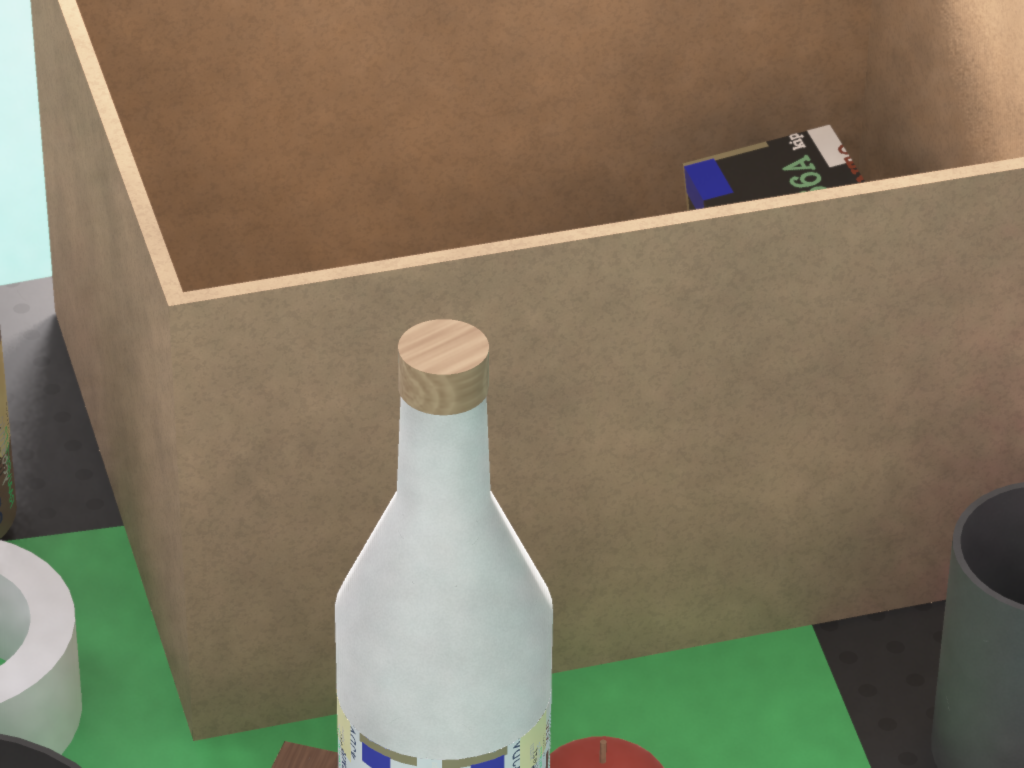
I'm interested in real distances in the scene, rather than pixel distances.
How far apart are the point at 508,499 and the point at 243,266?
308 millimetres

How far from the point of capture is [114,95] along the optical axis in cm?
169.6

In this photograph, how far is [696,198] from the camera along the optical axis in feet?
5.638

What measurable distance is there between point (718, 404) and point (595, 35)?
0.972ft

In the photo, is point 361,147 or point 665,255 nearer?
point 665,255

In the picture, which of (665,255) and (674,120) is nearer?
(665,255)

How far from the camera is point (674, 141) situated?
1800 mm

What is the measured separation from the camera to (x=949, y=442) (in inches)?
61.37

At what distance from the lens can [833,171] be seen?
1.711 m

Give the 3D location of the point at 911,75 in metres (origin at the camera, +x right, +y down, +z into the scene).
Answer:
(0.183, -0.142, 1.747)

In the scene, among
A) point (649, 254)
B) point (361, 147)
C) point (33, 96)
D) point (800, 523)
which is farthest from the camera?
point (33, 96)

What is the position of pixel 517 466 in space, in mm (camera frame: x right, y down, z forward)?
(2, 33, 1501)

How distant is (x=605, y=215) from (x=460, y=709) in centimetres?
55.0

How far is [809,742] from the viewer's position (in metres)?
1.544

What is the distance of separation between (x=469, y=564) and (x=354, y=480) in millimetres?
202

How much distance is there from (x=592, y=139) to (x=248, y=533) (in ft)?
1.236

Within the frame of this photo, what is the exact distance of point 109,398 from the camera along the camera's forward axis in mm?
1622

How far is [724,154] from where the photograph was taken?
1.730 metres

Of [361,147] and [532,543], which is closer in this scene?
[532,543]

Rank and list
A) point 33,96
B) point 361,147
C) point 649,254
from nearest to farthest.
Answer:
point 649,254
point 361,147
point 33,96

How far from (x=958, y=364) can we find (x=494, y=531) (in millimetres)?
311

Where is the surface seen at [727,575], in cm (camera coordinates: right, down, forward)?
(8.9, 7.9, 156.9)

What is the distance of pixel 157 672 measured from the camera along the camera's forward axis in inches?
61.91
